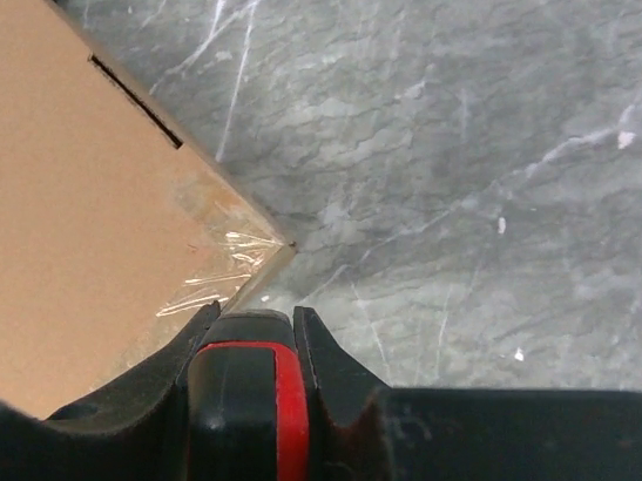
Query: Which is closer to the camera if you compare the spot at 424,248 and the red-and-black tool handle at 248,425?
Result: the red-and-black tool handle at 248,425
Query: Which is closer to the camera if you compare the spot at 529,402 and the spot at 194,466?
Result: the spot at 529,402
Query: What distance separates the spot at 568,195 from the camera in mm?
Result: 270 millimeters
Query: what is distance of the spot at 580,47 to the camera
Use mm.
Result: 274 millimeters
Query: What's the z-distance of the spot at 588,215 from the camera in mm?
Result: 269 millimeters
Query: depth of the spot at 400,210
Use mm.
Result: 273 millimeters
